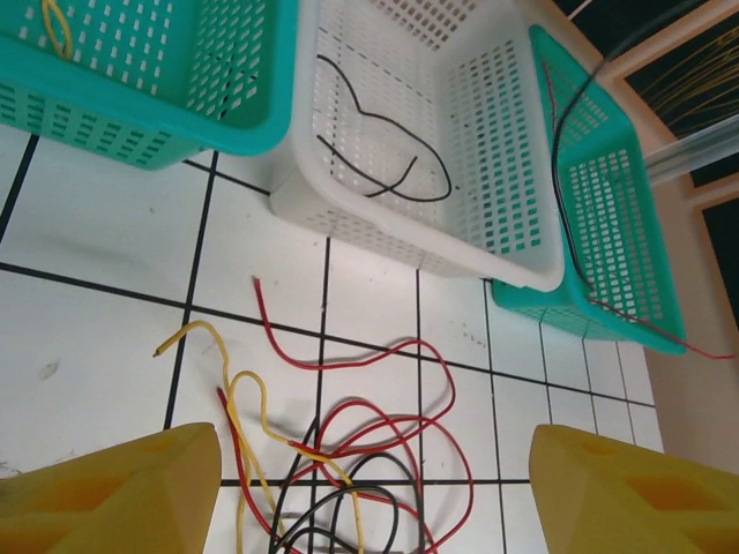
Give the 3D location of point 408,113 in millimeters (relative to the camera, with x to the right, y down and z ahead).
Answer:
(43, -175, 480)

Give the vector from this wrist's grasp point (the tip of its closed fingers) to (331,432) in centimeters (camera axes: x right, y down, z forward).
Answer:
(-2.6, 7.3, 22.7)

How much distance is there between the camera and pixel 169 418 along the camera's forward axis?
0.26m

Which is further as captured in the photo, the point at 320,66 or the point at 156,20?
the point at 320,66

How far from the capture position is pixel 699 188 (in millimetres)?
775

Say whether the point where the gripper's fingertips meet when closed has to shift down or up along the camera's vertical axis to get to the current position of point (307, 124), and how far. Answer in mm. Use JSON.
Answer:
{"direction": "up", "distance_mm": 117}

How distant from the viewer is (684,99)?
0.70m

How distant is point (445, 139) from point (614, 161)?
0.30 metres

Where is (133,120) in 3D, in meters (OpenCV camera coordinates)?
(-0.097, -0.066, 0.188)

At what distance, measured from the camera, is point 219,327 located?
0.956ft

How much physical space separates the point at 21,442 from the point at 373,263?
10.31 inches

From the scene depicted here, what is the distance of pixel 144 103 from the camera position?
190mm

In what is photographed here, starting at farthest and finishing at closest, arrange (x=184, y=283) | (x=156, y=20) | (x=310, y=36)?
(x=156, y=20), (x=184, y=283), (x=310, y=36)

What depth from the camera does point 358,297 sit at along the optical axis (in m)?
0.37

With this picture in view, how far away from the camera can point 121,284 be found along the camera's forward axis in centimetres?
26.2

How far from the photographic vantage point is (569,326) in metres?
0.50

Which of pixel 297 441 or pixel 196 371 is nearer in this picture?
pixel 196 371

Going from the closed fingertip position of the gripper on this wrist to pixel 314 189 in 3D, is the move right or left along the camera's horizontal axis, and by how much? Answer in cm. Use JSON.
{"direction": "left", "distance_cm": 2.9}

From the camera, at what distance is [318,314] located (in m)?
0.34

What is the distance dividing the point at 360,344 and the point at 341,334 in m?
0.02

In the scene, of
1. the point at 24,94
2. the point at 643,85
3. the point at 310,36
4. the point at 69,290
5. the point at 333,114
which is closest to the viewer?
the point at 24,94

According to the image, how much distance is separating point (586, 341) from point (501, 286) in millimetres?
201

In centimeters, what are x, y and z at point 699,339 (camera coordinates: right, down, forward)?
(52.6, 9.6, 71.6)

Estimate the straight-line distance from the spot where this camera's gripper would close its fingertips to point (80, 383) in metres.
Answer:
0.21

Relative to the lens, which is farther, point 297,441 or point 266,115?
point 297,441

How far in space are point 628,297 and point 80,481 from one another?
2.070ft

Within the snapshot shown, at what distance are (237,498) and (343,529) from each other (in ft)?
0.27
